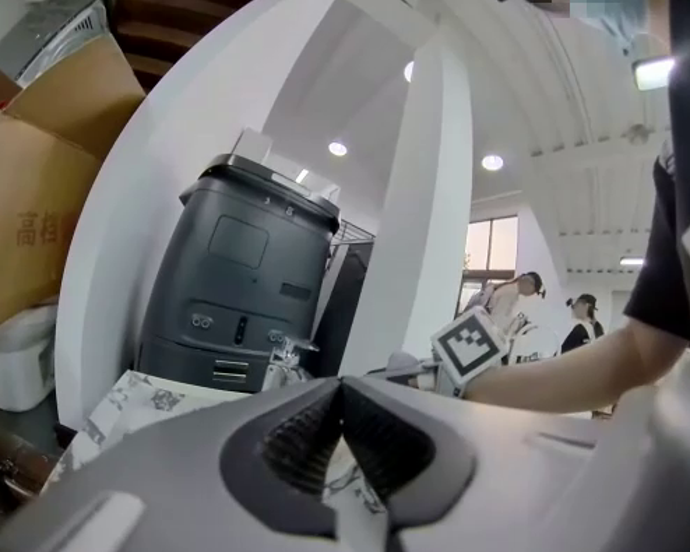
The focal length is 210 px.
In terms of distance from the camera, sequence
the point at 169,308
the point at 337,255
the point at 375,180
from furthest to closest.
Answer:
the point at 375,180
the point at 337,255
the point at 169,308

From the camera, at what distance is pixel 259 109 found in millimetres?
1692

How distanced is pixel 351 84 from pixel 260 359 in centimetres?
492.1

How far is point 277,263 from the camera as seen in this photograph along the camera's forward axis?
63.6 centimetres

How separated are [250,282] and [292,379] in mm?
396

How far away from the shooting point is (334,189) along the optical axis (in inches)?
232.98

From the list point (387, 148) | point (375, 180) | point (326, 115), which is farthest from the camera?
point (375, 180)

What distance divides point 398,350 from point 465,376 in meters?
0.318

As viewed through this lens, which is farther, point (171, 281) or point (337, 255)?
point (337, 255)

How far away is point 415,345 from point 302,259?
0.440 meters

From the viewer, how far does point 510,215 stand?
4.777 m

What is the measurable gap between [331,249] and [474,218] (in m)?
6.208

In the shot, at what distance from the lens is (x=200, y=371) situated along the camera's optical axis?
496 millimetres

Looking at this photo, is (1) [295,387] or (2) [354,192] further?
(2) [354,192]

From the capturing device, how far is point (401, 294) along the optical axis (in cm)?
56.4

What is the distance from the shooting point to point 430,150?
0.620 m

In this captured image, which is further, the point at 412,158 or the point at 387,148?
the point at 387,148

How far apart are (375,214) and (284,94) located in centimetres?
417.2

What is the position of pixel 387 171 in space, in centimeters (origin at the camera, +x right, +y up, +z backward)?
(123.2, 298.3, -560.3)

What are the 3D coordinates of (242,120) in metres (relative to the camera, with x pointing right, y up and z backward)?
(-0.778, 1.206, -1.301)

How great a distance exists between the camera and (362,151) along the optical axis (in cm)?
508.2

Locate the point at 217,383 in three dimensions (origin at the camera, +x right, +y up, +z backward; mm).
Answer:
(-376, -321, -521)

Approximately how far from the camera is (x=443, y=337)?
0.734 ft
